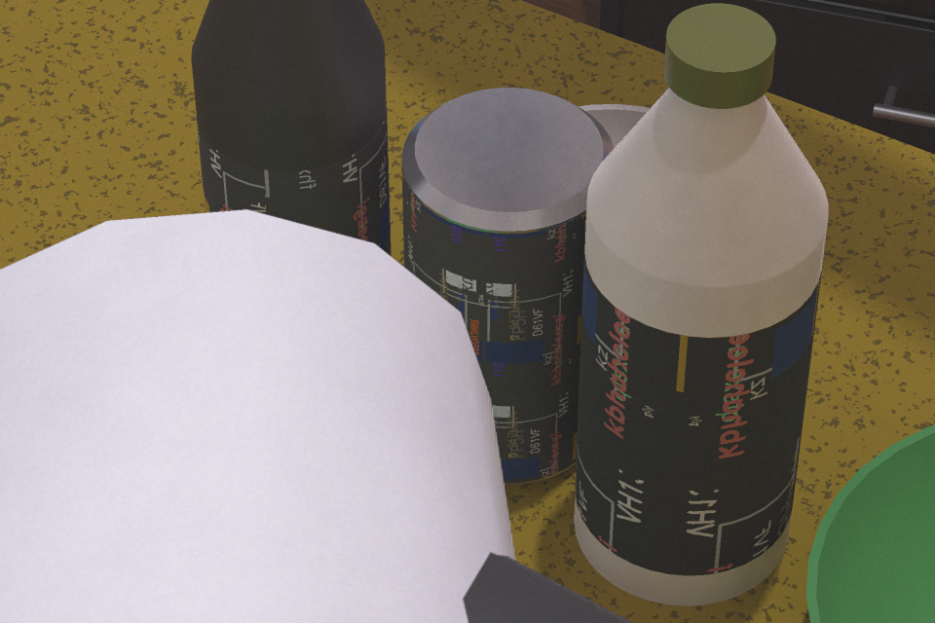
the can located at (509, 253) to the point at (783, 322) dist (mm)	89
camera-to-can located at (509, 253) distance (mm)	825
the bottle located at (697, 325) distance to camera (mm)	779
the point at (432, 71) or the point at (264, 527) farther away	point at (432, 71)
the point at (757, 528) z distance from camera (mm)	851
depth reading for the point at (668, 141) (mm)	762
